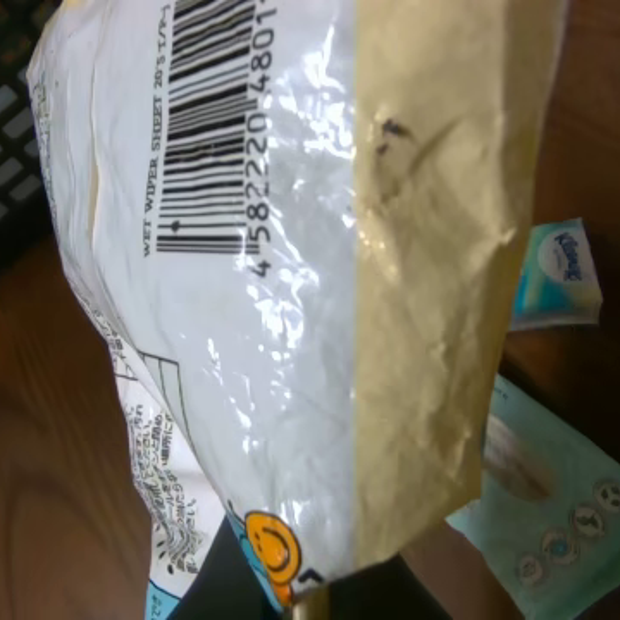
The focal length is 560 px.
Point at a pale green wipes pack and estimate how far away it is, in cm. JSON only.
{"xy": [569, 517], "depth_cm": 22.1}
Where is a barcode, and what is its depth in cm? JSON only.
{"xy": [202, 216], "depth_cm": 7.6}
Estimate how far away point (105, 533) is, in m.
0.337
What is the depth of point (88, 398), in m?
0.394
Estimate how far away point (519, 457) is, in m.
0.238
